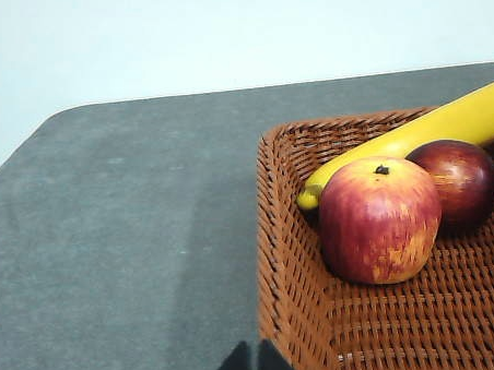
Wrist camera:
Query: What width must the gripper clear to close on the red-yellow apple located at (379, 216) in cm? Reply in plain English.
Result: Probably around 6.6 centimetres.
